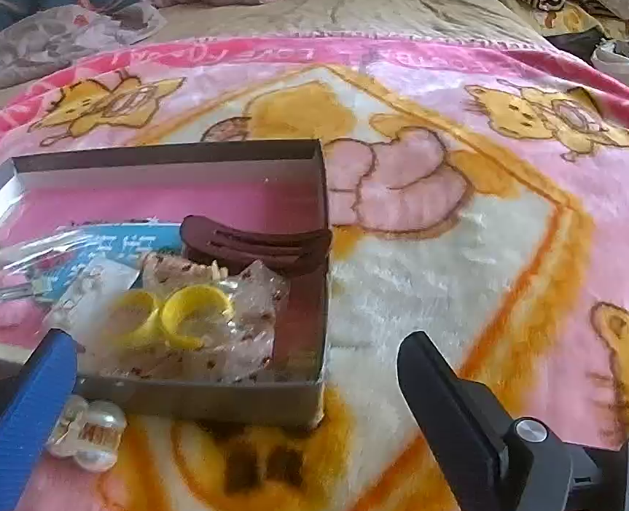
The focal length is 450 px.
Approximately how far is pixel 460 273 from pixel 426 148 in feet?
0.56

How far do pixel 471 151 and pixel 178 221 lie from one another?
10.85 inches

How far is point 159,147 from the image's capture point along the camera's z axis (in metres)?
0.36

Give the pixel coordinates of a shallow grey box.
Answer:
(318,206)

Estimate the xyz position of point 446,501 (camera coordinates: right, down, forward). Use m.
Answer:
(0.065, 0.113, 0.180)

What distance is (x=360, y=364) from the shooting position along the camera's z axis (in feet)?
0.79

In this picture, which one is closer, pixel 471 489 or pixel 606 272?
pixel 471 489

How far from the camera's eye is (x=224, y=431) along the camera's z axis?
0.21 m

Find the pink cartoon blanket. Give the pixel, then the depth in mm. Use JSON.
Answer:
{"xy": [460, 250], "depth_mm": 303}

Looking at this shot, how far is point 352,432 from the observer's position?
21.0 cm

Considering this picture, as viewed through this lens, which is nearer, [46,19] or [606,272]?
[606,272]

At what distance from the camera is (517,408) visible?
208 millimetres

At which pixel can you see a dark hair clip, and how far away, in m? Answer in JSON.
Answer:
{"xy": [256, 243], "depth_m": 0.282}

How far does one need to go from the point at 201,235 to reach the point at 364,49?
50.6cm

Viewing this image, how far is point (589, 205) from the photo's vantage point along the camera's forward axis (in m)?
0.34

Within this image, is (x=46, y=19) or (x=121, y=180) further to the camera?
(x=46, y=19)

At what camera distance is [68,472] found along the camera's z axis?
0.609 feet

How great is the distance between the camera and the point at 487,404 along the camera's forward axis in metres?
0.09

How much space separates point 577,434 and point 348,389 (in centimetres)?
12.9

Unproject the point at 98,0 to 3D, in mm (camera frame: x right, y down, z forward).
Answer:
(-588, -722, 1007)
